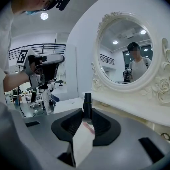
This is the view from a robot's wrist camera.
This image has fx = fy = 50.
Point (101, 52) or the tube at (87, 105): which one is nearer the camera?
It looks like the tube at (87, 105) is nearer.
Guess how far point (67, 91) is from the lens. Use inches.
That's 43.7 in.
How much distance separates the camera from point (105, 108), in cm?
35.9 cm from the camera.
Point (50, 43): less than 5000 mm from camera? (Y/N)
Y
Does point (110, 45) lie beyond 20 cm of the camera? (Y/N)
Y
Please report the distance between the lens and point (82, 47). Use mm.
Estimated at 788 mm.
